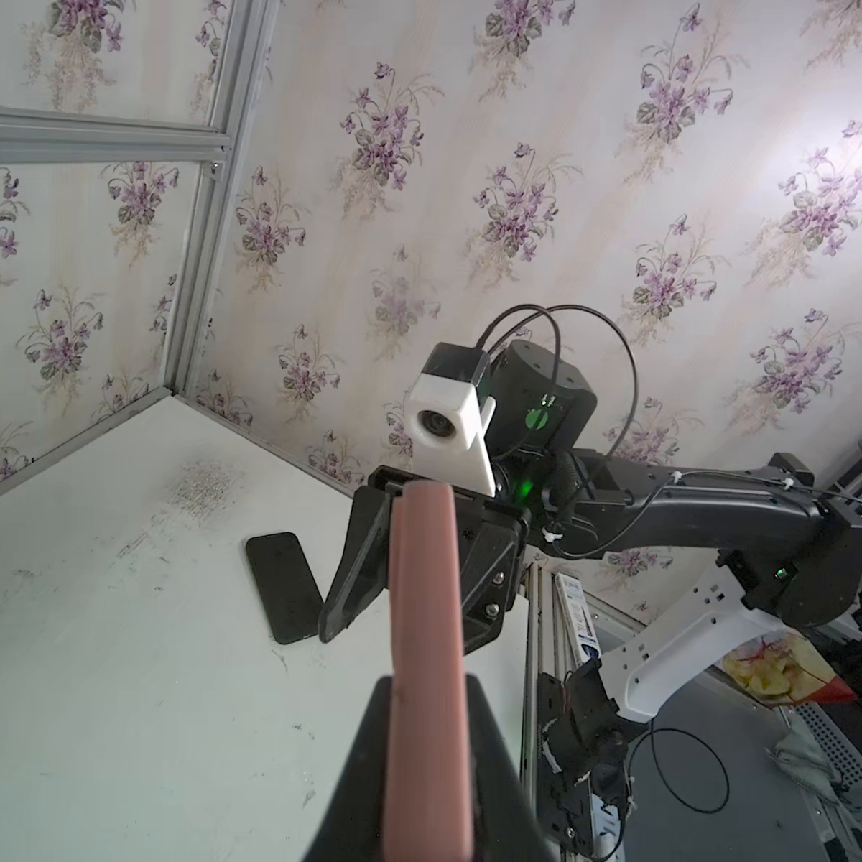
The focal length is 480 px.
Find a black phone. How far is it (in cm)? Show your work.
Position in the image: (278, 564)
Edge pixels: (269, 534), (304, 638)
Size in pixels = sqrt((304 - 269)^2 + (638 - 534)^2) = 110 px
Actual size ≈ 14.7 cm
Depth = focal length * actual size / size in pixels = 480 * 14.7 / 110 = 64.1 cm
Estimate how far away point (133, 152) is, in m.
0.538
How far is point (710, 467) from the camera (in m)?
0.782
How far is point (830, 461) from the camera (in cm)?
73.5
